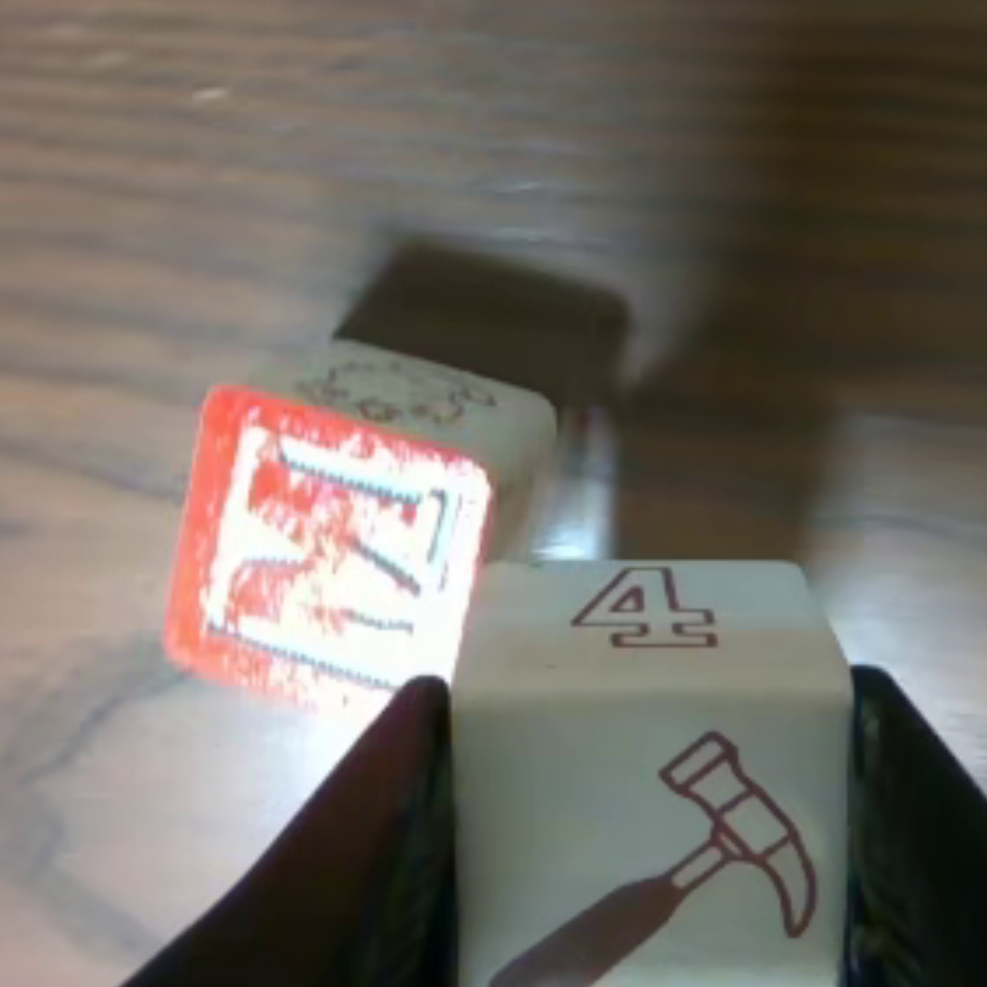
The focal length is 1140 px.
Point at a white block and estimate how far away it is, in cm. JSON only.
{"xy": [652, 677], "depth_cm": 8.5}
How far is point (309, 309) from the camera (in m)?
0.139
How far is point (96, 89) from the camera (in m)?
0.138
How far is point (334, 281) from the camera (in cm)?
13.8
